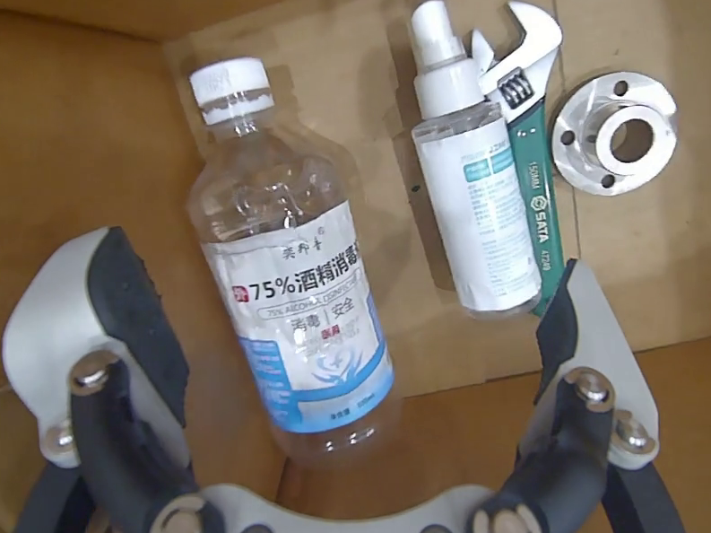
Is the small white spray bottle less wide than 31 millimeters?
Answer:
no
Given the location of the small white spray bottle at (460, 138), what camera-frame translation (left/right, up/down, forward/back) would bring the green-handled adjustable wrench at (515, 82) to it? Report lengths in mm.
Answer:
28 millimeters left, then 28 millimeters down, then 4 millimeters back
